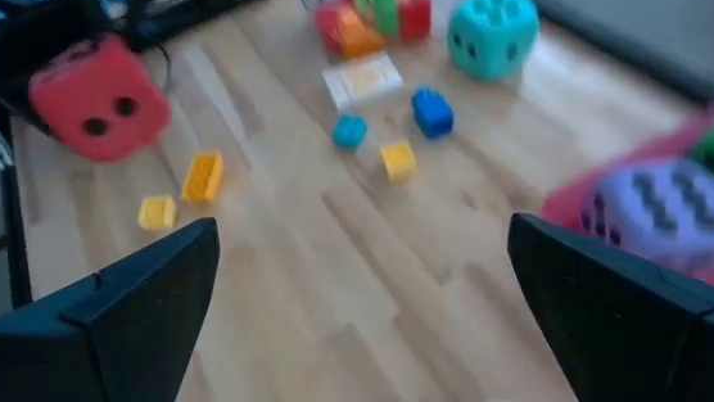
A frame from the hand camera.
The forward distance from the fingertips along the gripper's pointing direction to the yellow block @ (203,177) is 35.4 centimetres.
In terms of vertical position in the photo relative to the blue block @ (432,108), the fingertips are further down.
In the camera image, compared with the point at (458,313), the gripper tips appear higher.
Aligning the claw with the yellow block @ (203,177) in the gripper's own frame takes 16.3 centimetres to the left and 12.6 centimetres down.
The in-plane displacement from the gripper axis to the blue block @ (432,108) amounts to 10.0 centimetres to the right and 4.9 centimetres down.
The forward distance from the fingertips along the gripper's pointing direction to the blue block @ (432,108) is 37.5 centimetres.
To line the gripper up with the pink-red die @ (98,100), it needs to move 19.3 centimetres to the left.
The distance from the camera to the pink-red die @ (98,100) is 32.1 centimetres.
